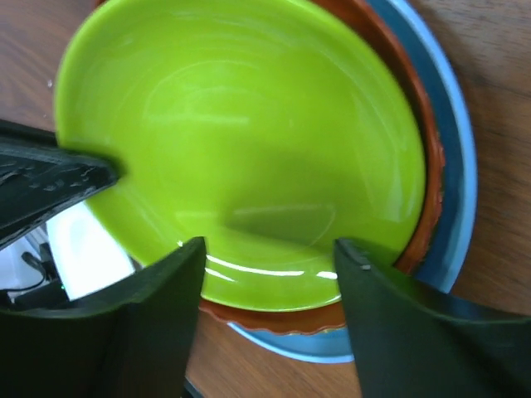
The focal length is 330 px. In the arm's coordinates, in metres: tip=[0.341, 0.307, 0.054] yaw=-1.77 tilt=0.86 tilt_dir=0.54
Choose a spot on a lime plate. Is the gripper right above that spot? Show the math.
Lime plate: pixel (260, 133)
Going straight down, the gripper lands at: (279, 238)
Gap right in the image ≈ -0.002 m
Gap up in the image ≈ 0.050 m
Image right, in the arm's axes = (cos(yaw), sin(yaw)) = (cos(-1.77), sin(-1.77)) = (-0.198, -0.980)
Image up, in the arm's axes = (-sin(yaw), cos(yaw)) = (0.980, -0.198)
Move = gap right × image right + gap up × image up = -0.002 × (-0.198, -0.980) + 0.050 × (0.980, -0.198) = (0.049, -0.008) m
Goal = tip + move = (0.341, 0.307) + (0.049, -0.008) = (0.390, 0.299) m
Length of the move = √(0.049² + (-0.008)²) = 0.050 m
Lined up (within 0.02 m)? 0.050 ≥ 0.02, so no
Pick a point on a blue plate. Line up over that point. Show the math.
Blue plate: pixel (328, 347)
Going straight down, the gripper lands at: (279, 238)
Gap right in the image ≈ 0.025 m
Gap up in the image ≈ -0.056 m
Image right, in the arm's axes = (cos(yaw), sin(yaw)) = (cos(-1.77), sin(-1.77)) = (-0.198, -0.980)
Image up, in the arm's axes = (-sin(yaw), cos(yaw)) = (0.980, -0.198)
Move = gap right × image right + gap up × image up = 0.025 × (-0.198, -0.980) + (-0.056) × (0.980, -0.198) = (-0.060, -0.013) m
Goal = tip + move = (0.341, 0.307) + (-0.060, -0.013) = (0.281, 0.294) m
Length of the move = √((-0.060)² + (-0.013)²) = 0.061 m
Lined up already (within 0.02 m)? 0.061 ≥ 0.02, so no
